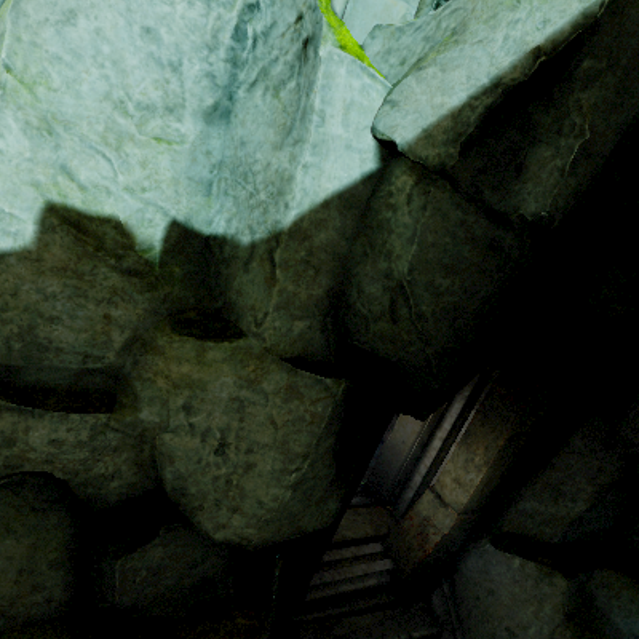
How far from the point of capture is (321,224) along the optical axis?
3.07 m

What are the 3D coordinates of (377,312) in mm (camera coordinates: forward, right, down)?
(3116, 366, -30)

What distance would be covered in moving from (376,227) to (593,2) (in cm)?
143

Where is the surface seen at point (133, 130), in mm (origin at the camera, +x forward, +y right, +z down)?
(2986, -962, -973)

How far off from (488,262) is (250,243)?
4.67 feet

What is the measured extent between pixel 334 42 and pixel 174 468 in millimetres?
2693

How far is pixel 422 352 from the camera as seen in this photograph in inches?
122

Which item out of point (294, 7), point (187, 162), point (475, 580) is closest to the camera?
point (294, 7)

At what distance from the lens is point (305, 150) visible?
2949mm

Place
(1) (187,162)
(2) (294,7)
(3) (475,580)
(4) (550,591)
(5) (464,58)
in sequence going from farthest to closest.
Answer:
1. (3) (475,580)
2. (4) (550,591)
3. (1) (187,162)
4. (2) (294,7)
5. (5) (464,58)

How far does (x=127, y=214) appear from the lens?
3056mm

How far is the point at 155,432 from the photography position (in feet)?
10.8

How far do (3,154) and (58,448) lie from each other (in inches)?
62.6

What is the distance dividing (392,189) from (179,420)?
1.90m

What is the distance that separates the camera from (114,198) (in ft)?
9.90

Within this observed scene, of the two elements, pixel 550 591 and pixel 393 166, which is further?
pixel 550 591

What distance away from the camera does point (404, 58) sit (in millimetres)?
2997

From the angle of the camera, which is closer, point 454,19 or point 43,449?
point 454,19

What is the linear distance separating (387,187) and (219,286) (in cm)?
121

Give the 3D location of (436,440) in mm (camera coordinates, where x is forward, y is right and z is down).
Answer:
(7603, 1834, 1882)

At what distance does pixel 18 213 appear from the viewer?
2.80 metres

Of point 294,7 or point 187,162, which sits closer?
point 294,7

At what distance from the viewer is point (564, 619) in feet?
20.2
